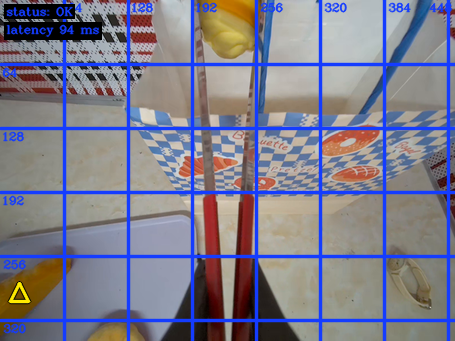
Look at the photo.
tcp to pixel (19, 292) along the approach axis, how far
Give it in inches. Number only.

4.3

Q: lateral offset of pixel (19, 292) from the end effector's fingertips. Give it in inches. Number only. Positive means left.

+11.6

